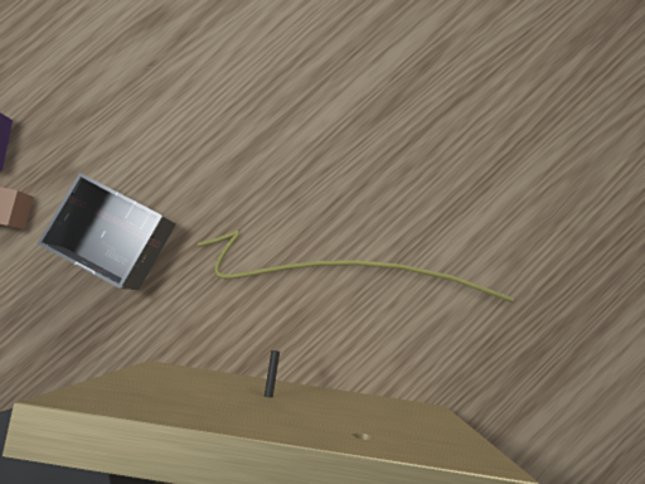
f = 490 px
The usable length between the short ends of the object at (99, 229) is 61 millimetres.
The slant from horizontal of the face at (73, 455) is 0°.
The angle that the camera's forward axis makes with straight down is 7°.
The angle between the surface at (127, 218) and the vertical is 90°.
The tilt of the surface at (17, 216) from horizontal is 89°.
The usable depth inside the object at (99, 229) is 31 millimetres.
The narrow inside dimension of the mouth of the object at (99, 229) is 51 millimetres.
